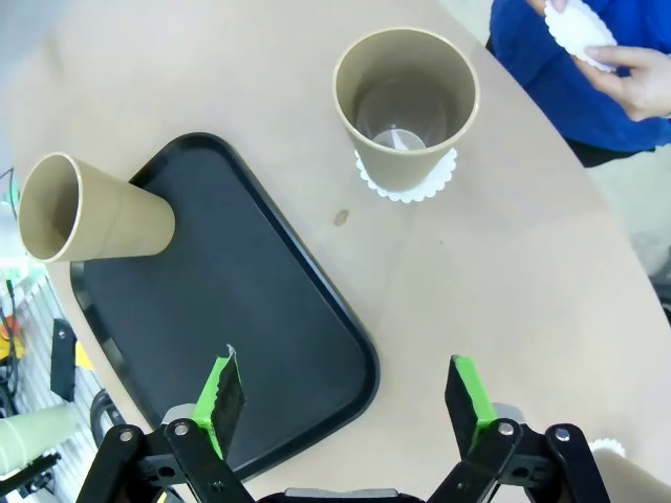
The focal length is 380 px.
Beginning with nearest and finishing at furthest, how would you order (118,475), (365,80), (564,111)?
1. (118,475)
2. (365,80)
3. (564,111)

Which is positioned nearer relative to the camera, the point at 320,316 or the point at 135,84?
the point at 320,316

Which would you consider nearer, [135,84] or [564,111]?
[135,84]

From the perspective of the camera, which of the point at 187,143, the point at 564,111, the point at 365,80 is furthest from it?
the point at 564,111

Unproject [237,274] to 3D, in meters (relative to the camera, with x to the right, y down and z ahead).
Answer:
(-0.102, 0.012, 0.365)

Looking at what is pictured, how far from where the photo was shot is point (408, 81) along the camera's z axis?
0.26m

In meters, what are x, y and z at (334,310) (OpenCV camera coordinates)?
(-0.006, 0.045, 0.353)

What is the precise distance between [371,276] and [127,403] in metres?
0.32

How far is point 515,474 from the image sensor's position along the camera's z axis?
0.281ft

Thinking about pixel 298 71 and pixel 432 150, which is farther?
pixel 298 71

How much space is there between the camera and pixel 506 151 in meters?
0.34

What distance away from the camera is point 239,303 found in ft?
1.20

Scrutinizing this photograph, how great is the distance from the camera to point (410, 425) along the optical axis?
0.35m

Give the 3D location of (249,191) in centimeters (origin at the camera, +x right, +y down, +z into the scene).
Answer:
(-9.1, -6.9, 36.2)

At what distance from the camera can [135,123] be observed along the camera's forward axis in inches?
15.30

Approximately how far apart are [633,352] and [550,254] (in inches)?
6.03

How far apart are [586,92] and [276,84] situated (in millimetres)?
382

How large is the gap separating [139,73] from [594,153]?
2.300 feet

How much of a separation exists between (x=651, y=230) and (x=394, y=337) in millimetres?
1378

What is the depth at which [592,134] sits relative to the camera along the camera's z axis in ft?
1.47

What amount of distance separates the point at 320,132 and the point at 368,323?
0.627 ft

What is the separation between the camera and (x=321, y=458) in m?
0.36

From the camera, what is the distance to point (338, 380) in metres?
0.35
